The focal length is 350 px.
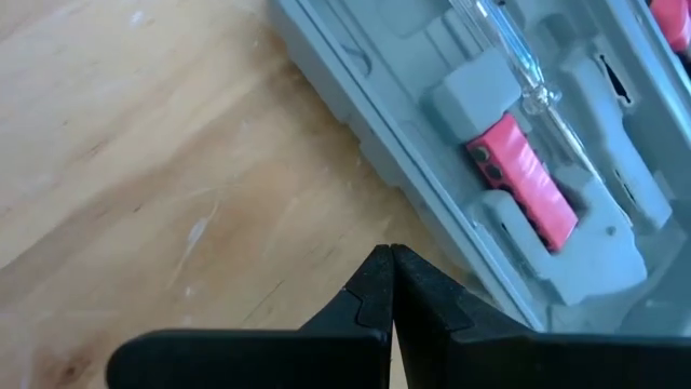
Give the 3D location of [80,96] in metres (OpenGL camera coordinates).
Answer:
(-0.075, 0.028, -0.097)

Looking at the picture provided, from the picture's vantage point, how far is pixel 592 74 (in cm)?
13.2

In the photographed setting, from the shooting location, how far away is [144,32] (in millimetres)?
103

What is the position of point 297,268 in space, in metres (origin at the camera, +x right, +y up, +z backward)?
(-0.017, -0.023, -0.115)

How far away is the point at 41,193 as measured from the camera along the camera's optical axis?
0.09 metres

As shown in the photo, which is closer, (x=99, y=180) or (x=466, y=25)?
(x=99, y=180)

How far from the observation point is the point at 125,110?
10.1cm

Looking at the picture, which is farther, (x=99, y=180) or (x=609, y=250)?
(x=609, y=250)

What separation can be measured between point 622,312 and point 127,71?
20.0cm

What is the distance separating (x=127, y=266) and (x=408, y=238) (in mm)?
90

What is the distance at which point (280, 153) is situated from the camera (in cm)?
11.5

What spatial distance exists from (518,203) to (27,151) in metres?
0.15

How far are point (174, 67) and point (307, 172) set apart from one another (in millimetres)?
51

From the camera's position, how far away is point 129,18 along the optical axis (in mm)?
102

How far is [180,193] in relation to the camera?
104 mm

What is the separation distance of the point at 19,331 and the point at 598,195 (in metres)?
0.19

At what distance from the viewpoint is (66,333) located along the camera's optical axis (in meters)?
0.09

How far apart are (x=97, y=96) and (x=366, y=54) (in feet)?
0.27

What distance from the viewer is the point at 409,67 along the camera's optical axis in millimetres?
120

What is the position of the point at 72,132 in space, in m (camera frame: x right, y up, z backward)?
(-0.076, 0.018, -0.096)
